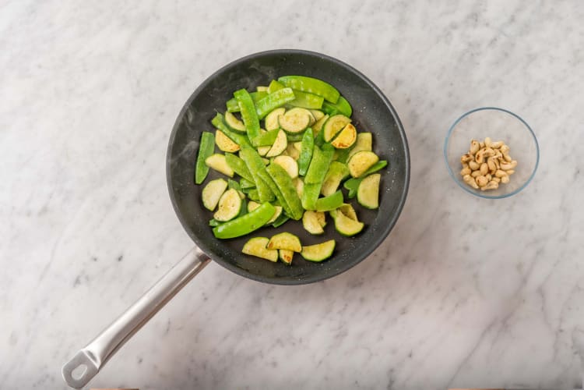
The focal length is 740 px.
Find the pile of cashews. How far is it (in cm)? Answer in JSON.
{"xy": [487, 164], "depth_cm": 87.3}
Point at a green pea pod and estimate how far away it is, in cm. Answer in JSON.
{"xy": [245, 222], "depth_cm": 84.3}
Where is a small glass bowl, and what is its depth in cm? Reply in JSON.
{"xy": [496, 132], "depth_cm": 90.5}
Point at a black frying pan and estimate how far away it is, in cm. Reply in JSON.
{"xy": [230, 249], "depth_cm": 86.2}
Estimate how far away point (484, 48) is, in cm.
92.8
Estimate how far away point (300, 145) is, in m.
0.863
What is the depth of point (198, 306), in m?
0.886
